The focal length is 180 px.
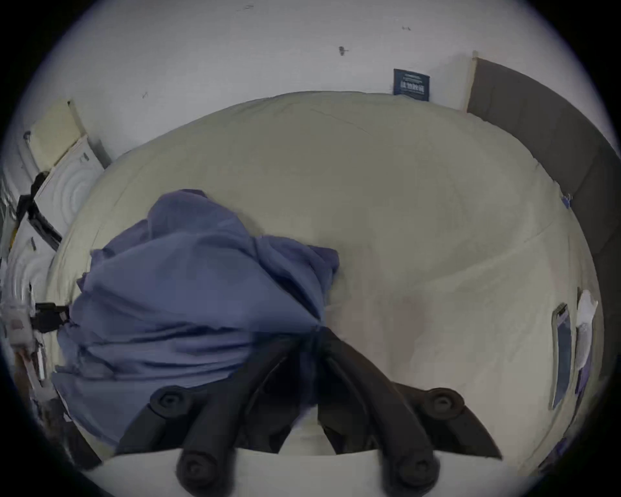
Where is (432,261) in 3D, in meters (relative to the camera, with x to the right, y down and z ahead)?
(0.104, 0.011, 0.135)

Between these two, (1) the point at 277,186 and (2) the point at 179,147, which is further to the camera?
(2) the point at 179,147

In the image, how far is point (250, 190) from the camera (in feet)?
0.662

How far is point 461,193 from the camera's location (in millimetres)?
171

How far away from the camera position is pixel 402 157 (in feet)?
0.708

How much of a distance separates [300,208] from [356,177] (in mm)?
77

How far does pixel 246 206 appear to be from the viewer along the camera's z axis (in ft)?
0.613

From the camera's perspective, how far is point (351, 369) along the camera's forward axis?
0.206 feet

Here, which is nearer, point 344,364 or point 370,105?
point 344,364

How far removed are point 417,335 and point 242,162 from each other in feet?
0.962

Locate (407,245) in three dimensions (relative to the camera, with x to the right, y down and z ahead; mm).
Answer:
(84, -3, 145)

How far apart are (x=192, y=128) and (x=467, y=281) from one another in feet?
2.637

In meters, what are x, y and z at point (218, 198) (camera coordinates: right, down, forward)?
(-0.113, -0.061, 0.201)

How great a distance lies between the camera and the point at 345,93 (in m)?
0.501

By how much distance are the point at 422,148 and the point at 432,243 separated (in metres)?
0.193

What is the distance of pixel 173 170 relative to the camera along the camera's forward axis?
277 mm

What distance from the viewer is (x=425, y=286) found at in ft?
0.410

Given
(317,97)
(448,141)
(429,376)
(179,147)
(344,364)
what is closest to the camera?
(344,364)

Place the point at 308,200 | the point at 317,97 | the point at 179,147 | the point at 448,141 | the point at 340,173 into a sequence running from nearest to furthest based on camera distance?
the point at 308,200
the point at 340,173
the point at 448,141
the point at 179,147
the point at 317,97

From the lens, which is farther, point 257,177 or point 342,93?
point 342,93

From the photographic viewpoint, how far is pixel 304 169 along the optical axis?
8.39 inches

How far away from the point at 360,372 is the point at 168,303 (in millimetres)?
161

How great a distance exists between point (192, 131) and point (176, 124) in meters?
0.448
